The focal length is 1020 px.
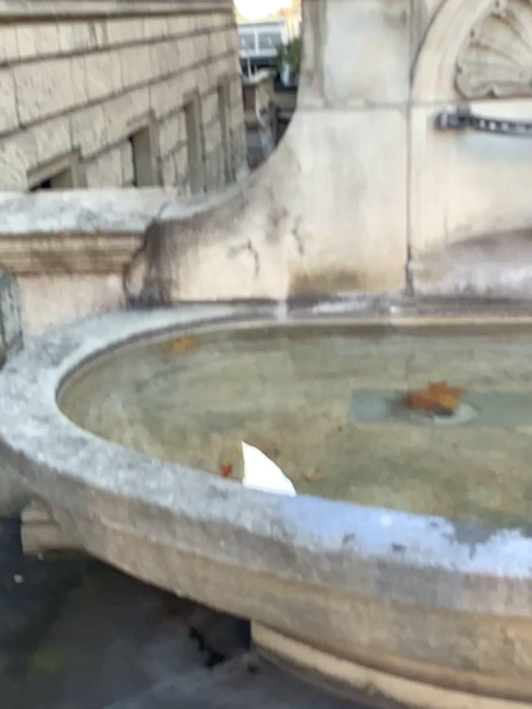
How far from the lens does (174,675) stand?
2627 millimetres

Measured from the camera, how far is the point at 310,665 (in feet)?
8.50

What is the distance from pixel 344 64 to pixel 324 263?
0.57m

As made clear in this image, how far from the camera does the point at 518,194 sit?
115 inches

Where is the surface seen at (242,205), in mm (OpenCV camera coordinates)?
(-69, -436, 2936)

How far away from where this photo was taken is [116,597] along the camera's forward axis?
116 inches

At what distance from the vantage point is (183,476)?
1.92m

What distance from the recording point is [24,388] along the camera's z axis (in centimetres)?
239

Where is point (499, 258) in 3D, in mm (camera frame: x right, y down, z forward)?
(673, -278, 2915)

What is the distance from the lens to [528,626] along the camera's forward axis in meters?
1.67

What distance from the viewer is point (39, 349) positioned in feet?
8.75

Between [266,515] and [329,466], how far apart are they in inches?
43.7

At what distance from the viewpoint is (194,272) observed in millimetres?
2986

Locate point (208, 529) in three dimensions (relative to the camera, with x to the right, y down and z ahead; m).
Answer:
(-0.10, 0.31, 1.84)

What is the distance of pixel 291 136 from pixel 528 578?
1.57 m
